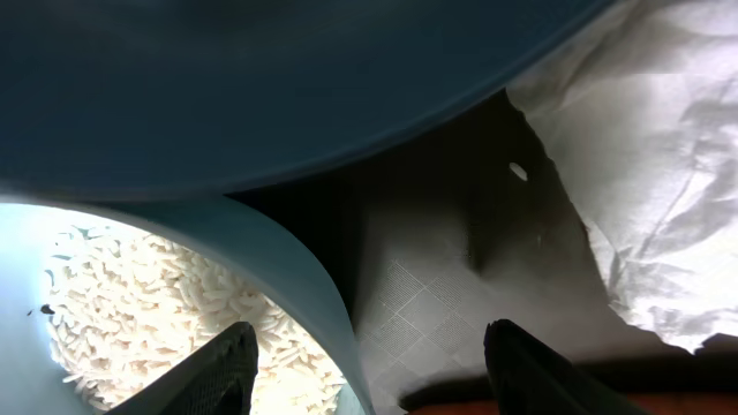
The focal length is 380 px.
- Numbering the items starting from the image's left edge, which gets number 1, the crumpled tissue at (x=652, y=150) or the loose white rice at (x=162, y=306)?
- The loose white rice.
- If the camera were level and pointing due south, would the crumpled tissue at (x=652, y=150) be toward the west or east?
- West.
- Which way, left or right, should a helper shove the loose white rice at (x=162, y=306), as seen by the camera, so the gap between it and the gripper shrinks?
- Right.
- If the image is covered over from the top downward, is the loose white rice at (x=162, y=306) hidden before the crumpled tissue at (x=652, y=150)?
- No.
